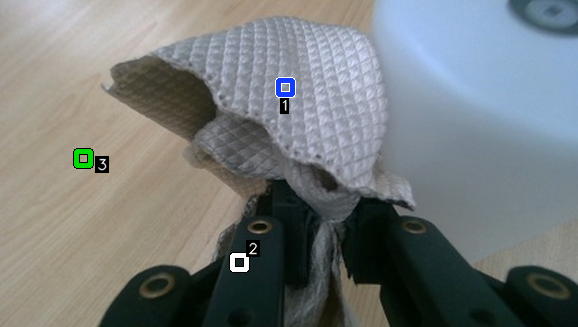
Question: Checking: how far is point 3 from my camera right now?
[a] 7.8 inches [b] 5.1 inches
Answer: [a]

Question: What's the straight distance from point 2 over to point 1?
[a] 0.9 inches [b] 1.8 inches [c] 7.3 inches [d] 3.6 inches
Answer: [b]

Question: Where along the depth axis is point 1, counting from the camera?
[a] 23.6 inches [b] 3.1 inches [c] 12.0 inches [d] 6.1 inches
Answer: [b]

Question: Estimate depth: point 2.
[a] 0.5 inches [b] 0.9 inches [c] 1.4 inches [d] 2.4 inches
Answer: [d]

